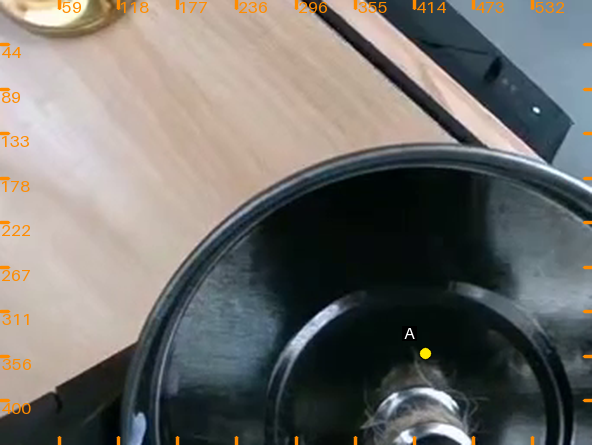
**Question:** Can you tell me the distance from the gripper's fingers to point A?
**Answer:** About 1.4 inches

